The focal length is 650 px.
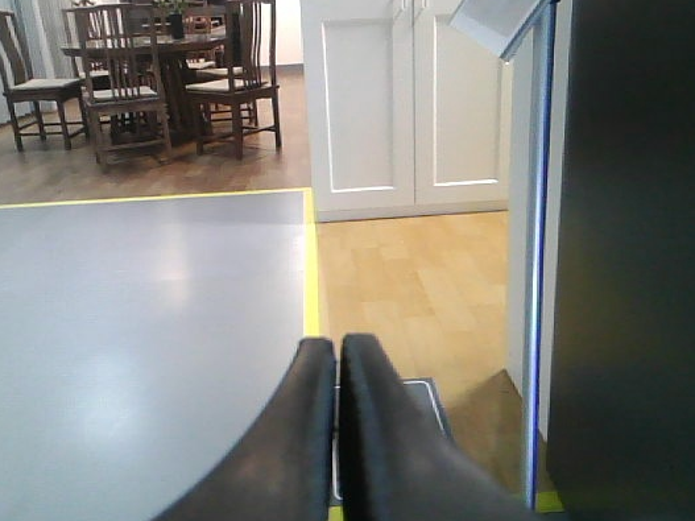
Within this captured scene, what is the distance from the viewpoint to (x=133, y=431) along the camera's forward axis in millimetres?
1705

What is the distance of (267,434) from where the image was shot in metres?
0.087

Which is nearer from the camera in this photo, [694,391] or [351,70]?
[694,391]

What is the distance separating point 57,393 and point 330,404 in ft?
6.588

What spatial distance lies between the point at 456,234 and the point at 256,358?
1165mm

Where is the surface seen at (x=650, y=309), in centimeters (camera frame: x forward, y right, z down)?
(90.9, 41.2, 6.5)

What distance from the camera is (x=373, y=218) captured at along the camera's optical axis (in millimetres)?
3069

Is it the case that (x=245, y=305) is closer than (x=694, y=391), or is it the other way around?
(x=694, y=391)

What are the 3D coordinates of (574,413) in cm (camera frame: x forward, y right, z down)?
(124.4, 41.8, 28.1)

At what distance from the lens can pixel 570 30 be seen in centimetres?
109.6

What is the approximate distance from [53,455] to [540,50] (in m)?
1.491

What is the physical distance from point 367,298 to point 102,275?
0.915 meters

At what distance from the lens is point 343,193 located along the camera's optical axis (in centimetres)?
302.1

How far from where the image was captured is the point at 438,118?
114.35 inches

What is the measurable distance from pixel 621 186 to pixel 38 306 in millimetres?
1671

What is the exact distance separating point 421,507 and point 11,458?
185.0cm

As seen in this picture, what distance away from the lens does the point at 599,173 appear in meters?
1.033

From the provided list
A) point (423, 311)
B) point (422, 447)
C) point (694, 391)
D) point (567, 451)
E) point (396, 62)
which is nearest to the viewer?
point (422, 447)

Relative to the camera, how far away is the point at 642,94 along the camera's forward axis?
872 mm

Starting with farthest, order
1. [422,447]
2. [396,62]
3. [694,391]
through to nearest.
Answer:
1. [396,62]
2. [694,391]
3. [422,447]

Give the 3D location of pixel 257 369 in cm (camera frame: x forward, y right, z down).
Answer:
(192.1, -26.2, 31.8)

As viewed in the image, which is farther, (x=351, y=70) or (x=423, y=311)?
(x=351, y=70)

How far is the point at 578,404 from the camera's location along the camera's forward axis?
4.014 ft
